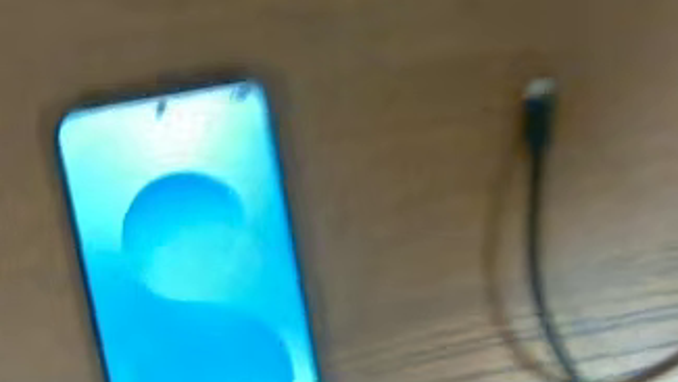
Straight-line distance, the surface at [17, 182] to the surface at [257, 293], in inches? A rough figure will do. Format: JSON
=> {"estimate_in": 4}
Say whether the surface at [558, 130] is located less than 5 inches from the camera that shot this. Format: JSON
=> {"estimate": false}
4.8 inches: is the surface at [637, 13] farther than that from the camera? Format: JSON
=> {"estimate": true}
Give the depth of the surface at [172, 326] relative to the camera. Give it in inches. A rough figure will do. Format: JSON
=> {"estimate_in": 9}
So how far is the surface at [637, 13] from the surface at [211, 261], in inches? A rough figure will do. Format: JSON
=> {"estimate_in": 8}
I need to know if the surface at [257, 293] is closer than 4.2 inches to the camera. Format: JSON
=> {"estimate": false}
Compute the depth of the surface at [476, 312] in camera coordinates. Give it in inches. A rough figure will do. Format: JSON
=> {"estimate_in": 11}
